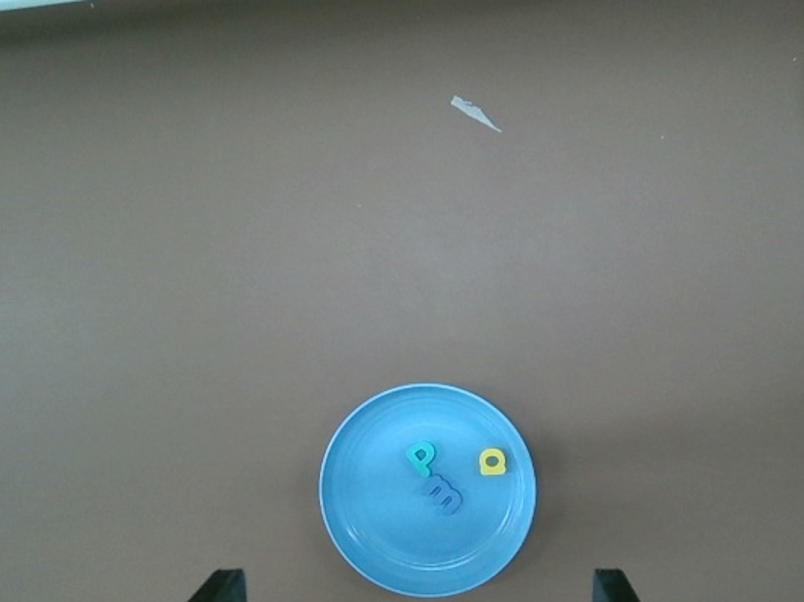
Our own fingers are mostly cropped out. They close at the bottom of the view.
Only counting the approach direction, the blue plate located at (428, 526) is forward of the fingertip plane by 38.0 centimetres.
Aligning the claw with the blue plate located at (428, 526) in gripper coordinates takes 1.8 centimetres to the left and 12.9 centimetres down.
